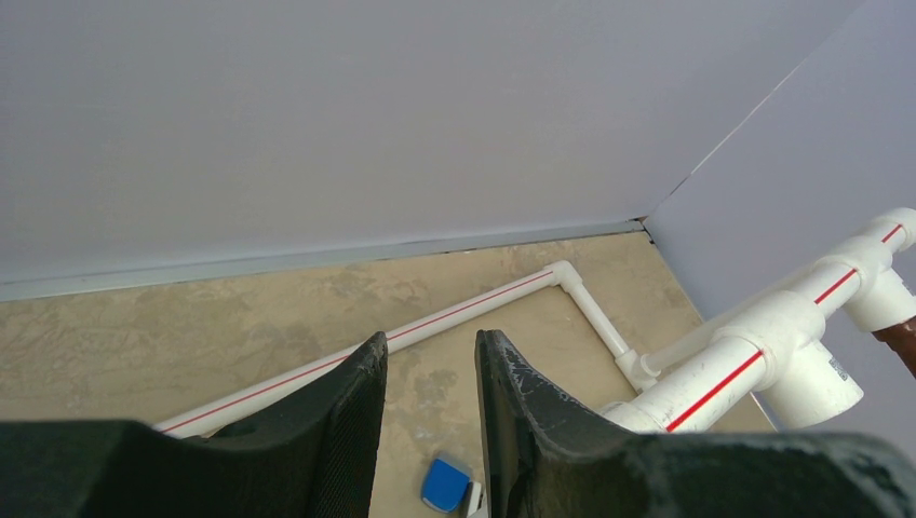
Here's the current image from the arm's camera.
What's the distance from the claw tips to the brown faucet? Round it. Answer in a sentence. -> Distance from the claw tips to the brown faucet is estimated at 33cm.
